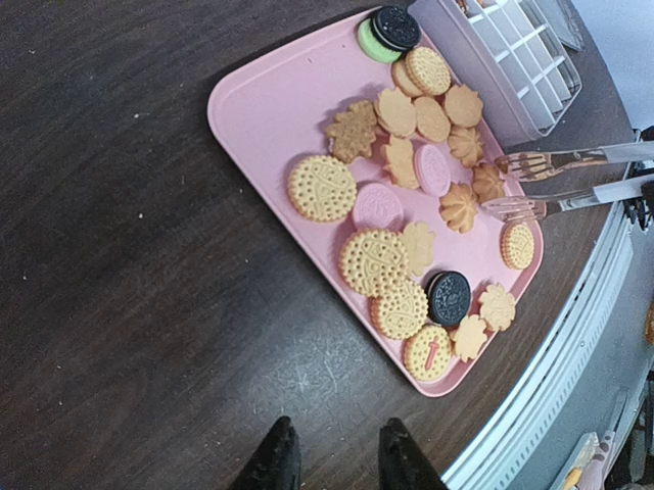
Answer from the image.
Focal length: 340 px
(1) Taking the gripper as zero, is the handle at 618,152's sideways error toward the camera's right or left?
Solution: Right.
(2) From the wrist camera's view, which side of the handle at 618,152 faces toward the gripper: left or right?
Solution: Left.
